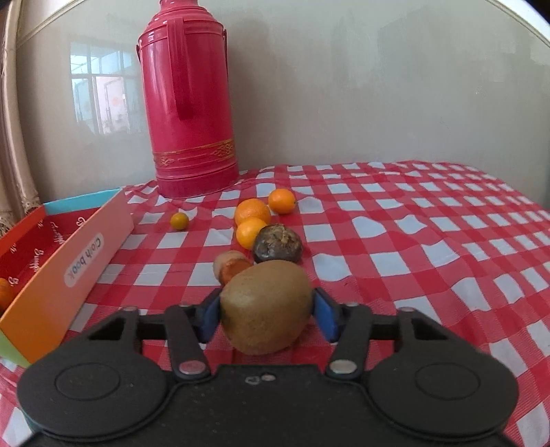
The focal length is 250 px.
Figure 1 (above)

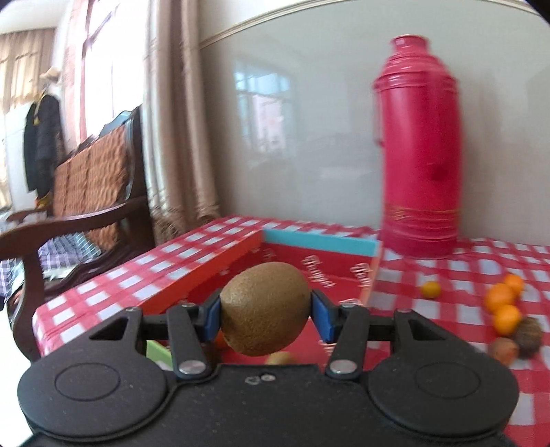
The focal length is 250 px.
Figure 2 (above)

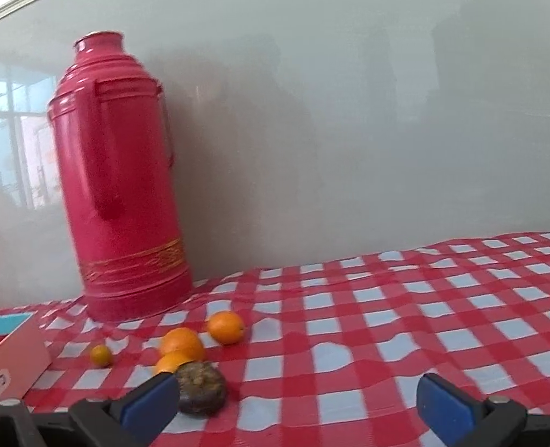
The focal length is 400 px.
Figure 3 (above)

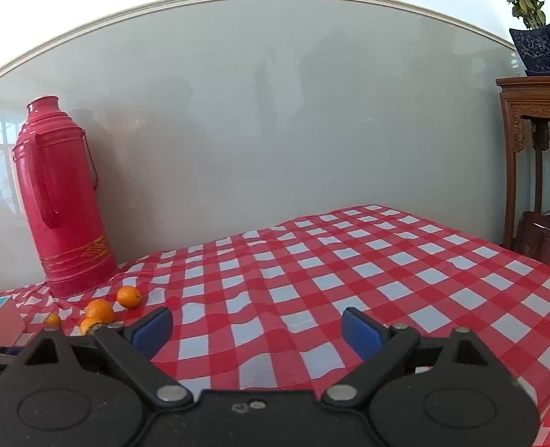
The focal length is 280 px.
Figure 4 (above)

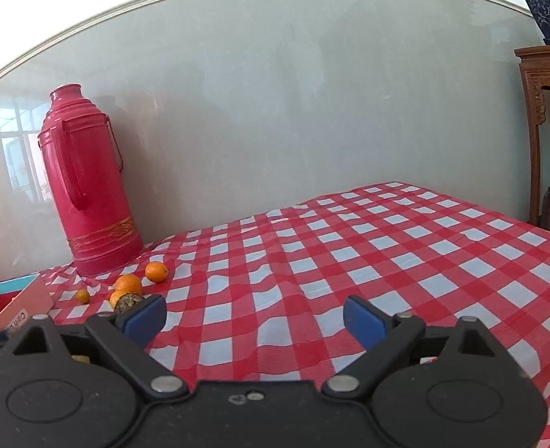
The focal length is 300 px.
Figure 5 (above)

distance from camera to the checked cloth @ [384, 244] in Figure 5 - 38 cm
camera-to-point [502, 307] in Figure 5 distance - 20 cm
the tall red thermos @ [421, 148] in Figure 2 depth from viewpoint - 30 cm
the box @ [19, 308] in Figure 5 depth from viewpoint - 28 cm
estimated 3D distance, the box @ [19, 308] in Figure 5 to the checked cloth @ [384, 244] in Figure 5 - 50 cm
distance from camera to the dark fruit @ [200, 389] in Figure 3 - 25 cm
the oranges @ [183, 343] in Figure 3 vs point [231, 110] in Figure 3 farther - Point [231, 110] in Figure 3
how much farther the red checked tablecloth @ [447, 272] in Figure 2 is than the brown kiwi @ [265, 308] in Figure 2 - 19 cm
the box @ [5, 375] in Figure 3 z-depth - 27 cm
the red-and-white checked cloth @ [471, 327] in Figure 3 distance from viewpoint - 31 cm
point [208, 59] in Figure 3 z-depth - 55 cm
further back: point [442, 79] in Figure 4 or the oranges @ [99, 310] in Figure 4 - Point [442, 79] in Figure 4
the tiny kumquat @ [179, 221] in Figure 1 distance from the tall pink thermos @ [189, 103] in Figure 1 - 17 cm
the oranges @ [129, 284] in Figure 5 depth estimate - 35 cm
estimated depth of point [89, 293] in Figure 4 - 40 cm
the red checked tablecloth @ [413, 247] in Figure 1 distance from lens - 22 cm
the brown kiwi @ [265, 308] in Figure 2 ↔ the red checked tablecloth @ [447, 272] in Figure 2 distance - 32 cm
